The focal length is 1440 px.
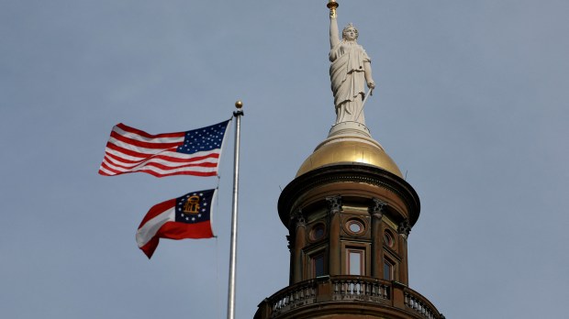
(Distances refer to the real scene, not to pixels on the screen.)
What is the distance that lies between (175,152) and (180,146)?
0.22m

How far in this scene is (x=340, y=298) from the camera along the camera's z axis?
153 feet

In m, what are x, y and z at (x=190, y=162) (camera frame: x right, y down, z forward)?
(-2.51, 0.09, 38.28)

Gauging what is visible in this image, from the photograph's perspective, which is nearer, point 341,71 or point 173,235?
point 173,235

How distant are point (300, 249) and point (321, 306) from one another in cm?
438

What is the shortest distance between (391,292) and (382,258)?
2.02 m

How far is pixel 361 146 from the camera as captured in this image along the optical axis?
52.2 metres

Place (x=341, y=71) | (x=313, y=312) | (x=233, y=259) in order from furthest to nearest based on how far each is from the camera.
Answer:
(x=341, y=71) → (x=313, y=312) → (x=233, y=259)

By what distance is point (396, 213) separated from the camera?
168 feet

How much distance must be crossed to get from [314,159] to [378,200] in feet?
10.6

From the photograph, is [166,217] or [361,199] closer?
[166,217]

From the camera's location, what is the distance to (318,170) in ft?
168

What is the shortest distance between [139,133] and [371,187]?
13.6m

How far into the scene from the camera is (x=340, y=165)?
50844 millimetres

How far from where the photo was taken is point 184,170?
38.2 meters

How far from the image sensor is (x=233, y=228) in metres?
36.2

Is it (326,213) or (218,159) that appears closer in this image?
(218,159)

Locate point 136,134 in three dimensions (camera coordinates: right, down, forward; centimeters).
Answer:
(-404, -69, 3916)

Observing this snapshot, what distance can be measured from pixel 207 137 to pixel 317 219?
42.8 ft

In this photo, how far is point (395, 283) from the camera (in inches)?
1865

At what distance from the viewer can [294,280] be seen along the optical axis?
50.0 metres

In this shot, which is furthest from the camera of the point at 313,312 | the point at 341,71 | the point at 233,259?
the point at 341,71

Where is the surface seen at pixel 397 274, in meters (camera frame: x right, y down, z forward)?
(3.95, 4.02, 50.06)
